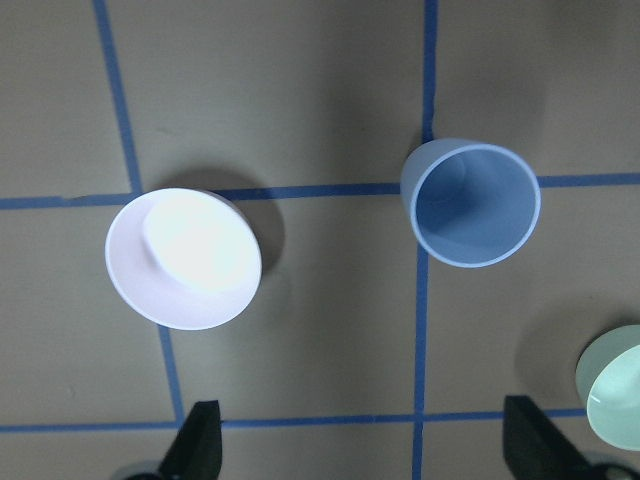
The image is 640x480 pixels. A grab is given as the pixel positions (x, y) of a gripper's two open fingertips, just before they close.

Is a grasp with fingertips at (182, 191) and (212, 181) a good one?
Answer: No

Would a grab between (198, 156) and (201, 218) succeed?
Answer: Yes

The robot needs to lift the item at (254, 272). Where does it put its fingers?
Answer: [[219, 276], [256, 319]]

